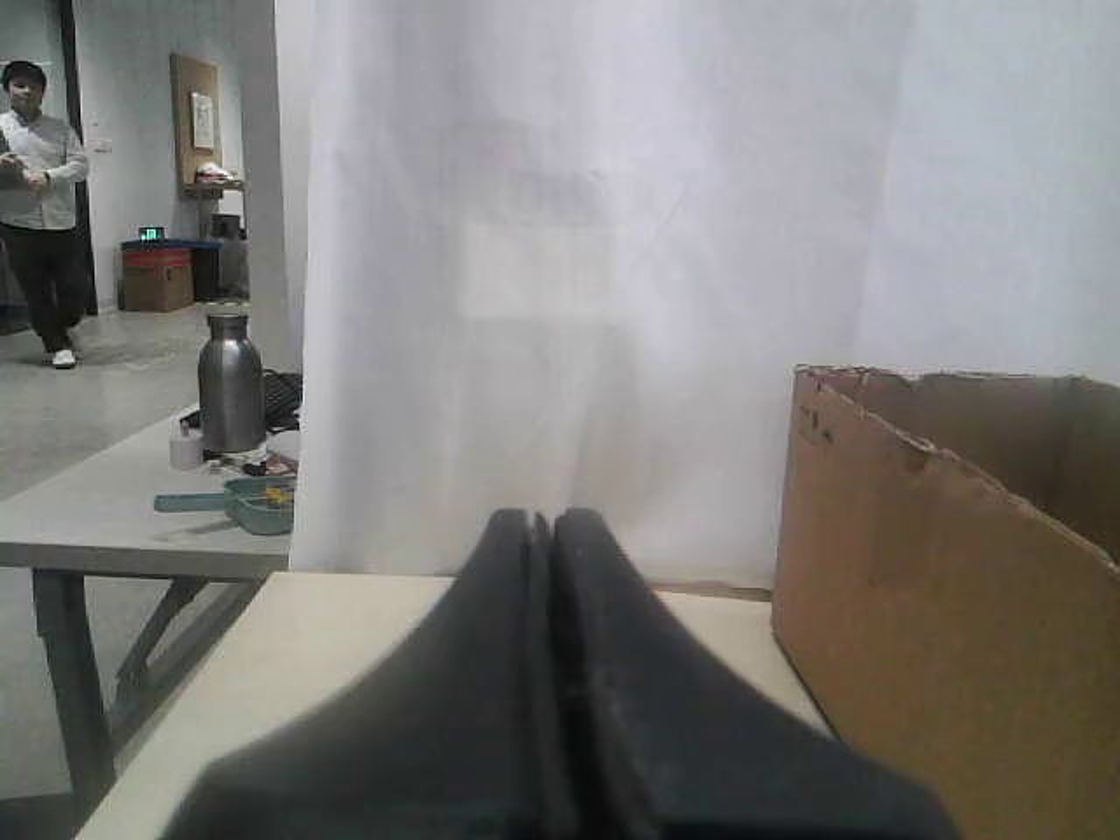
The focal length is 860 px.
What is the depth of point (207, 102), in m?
5.219
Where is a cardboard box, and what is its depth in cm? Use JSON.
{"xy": [158, 275], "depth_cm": 526.7}
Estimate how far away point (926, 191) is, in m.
0.616
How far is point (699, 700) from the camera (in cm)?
7.2
